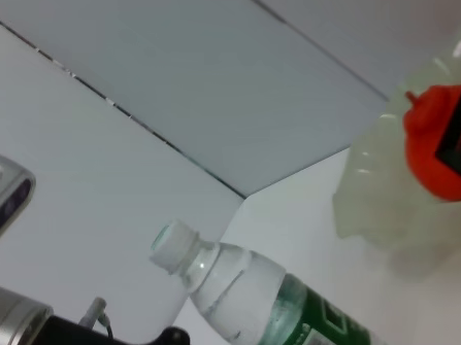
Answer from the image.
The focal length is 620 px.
With the gripper opened to 0.01 m, will the bottle cap at pixel <174, 242> fit between the fingers? (yes/no) -> No.
Tell me how long the bottle cap at pixel <174, 242> is, end to end. Round it. Reply in plain English. -> Lengthwise, the bottle cap at pixel <174, 242> comes in at around 0.03 m.
depth from camera for the bottle cap at pixel <174, 242>
Round it. Reply in plain English. -> From the viewpoint of this photo, the bottle cap at pixel <174, 242> is 0.39 m away.
